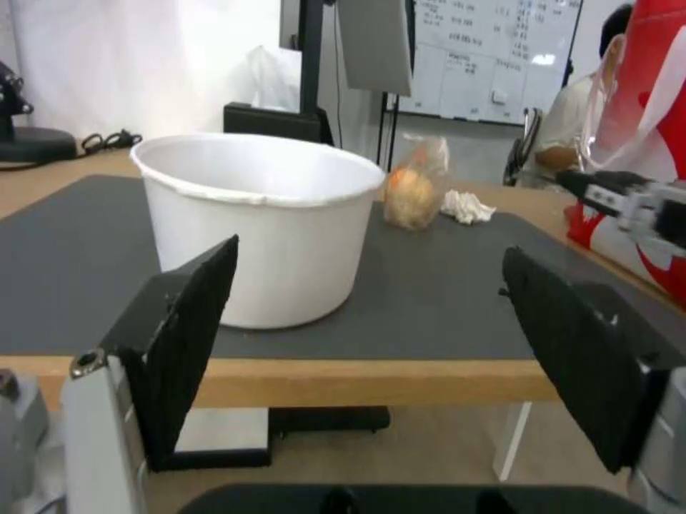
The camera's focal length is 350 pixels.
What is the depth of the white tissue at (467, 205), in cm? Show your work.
Real size ~ 4.8 cm
Edge pixels: (459, 221), (474, 195)
Size in pixels = sqrt((474 - 459)**2 + (221 - 195)**2) = 30 px
Distance from the camera = focal length * real size / size in pixels = 350 * 4.8 / 30 = 56.0 cm
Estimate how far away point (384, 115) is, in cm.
280.0
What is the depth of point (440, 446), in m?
1.302
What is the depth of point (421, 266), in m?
0.433
